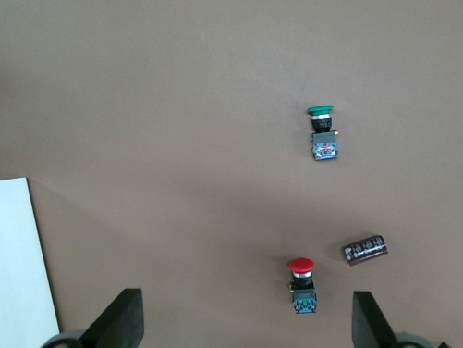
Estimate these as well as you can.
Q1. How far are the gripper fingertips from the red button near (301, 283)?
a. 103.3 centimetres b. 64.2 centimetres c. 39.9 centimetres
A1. c. 39.9 centimetres

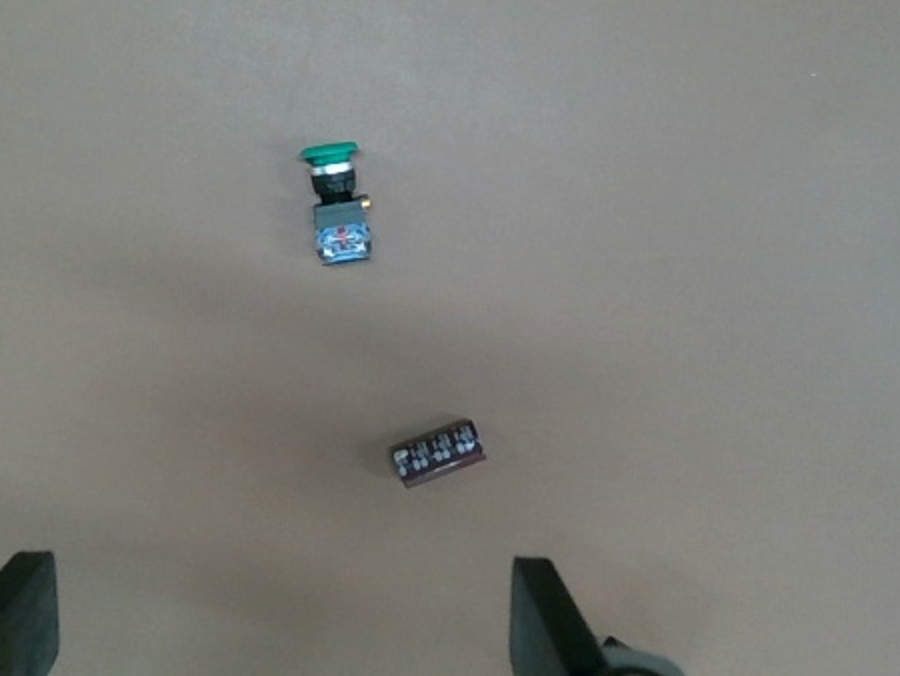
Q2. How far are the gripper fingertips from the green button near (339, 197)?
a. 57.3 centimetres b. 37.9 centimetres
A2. b. 37.9 centimetres

